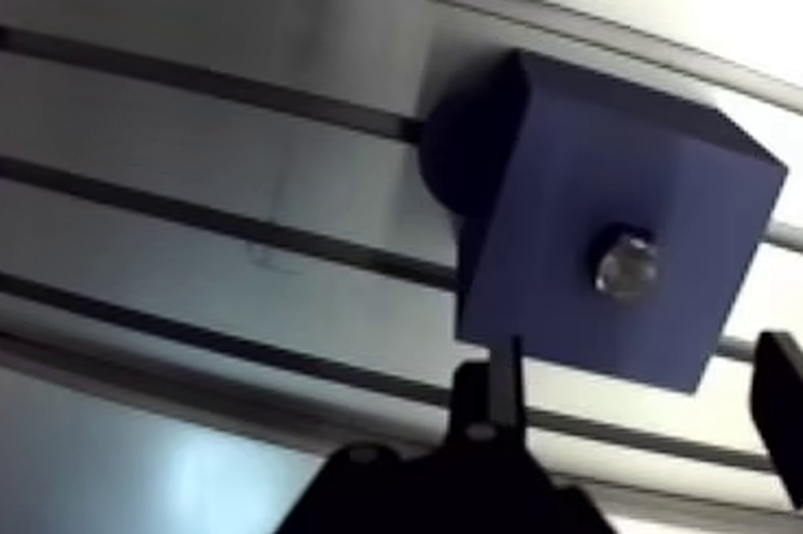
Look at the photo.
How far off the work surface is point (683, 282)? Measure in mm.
71 mm
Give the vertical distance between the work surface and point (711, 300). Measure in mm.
71 mm
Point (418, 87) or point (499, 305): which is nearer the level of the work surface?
point (418, 87)
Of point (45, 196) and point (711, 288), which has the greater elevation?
point (711, 288)
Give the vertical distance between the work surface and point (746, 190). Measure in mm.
70 mm
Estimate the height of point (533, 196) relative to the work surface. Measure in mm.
71 mm
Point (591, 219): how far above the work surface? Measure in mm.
71 mm
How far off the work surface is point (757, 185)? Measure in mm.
71 mm
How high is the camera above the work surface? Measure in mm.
279 mm
